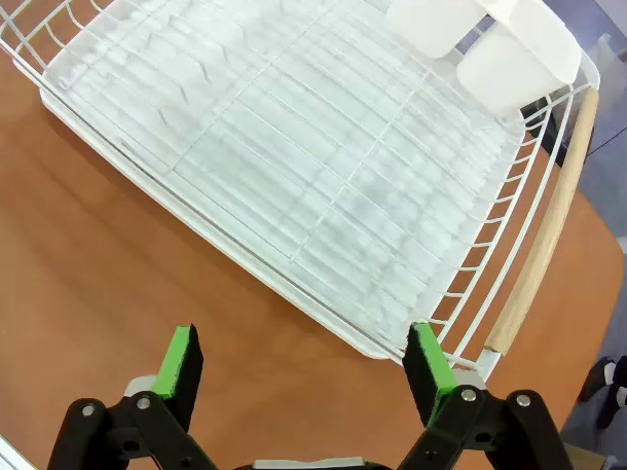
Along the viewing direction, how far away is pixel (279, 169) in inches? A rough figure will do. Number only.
12
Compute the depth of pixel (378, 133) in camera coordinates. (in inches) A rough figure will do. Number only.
13
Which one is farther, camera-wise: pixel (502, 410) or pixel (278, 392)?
pixel (278, 392)
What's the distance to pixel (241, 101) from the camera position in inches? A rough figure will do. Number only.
12
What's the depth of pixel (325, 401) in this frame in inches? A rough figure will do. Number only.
11
